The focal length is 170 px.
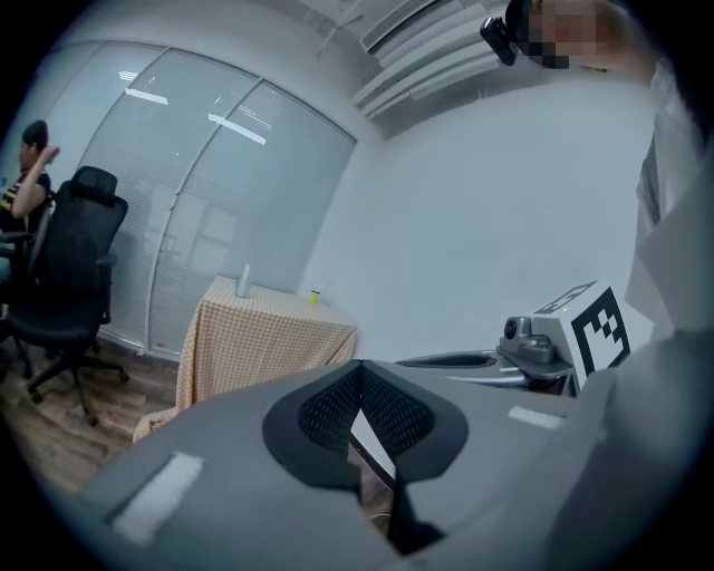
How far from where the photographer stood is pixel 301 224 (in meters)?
1.28

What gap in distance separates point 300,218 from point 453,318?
1262 millimetres

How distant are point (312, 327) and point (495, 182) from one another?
1209mm

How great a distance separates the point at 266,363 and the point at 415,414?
0.83 meters

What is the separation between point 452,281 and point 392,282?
0.34 m

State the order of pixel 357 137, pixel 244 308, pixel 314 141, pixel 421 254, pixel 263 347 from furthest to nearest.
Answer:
pixel 357 137 > pixel 314 141 > pixel 421 254 > pixel 263 347 > pixel 244 308

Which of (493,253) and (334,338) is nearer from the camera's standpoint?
(493,253)

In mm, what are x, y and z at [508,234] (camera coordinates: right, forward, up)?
(654, 580, 211)

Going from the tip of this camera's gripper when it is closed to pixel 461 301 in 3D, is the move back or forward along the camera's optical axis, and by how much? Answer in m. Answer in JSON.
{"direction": "forward", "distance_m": 0.554}

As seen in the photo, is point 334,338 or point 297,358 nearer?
point 297,358

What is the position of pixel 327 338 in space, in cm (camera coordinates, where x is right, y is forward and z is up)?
(-16.8, 86.7, -29.9)

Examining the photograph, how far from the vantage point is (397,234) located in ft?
3.35

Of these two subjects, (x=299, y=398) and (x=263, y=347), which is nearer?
(x=299, y=398)

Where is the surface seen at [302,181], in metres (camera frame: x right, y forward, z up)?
(-0.455, 1.214, 0.830)

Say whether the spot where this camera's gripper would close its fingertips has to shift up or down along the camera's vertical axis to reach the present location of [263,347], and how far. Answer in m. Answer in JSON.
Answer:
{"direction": "down", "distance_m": 0.235}

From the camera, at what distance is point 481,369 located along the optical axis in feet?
0.32

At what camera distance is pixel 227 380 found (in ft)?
1.89

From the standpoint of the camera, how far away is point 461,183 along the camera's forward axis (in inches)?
31.47

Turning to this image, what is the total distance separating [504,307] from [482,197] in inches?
22.06

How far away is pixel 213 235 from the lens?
91.8 centimetres

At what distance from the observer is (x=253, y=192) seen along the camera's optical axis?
102.1 centimetres

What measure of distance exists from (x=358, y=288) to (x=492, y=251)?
2.601ft

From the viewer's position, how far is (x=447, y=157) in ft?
2.98

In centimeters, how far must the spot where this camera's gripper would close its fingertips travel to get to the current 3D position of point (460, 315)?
69.5

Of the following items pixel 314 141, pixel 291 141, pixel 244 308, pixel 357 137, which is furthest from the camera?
pixel 357 137

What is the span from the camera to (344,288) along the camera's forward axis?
4.015ft

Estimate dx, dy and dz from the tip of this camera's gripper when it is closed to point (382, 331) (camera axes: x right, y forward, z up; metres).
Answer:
(0.120, 0.788, -0.216)
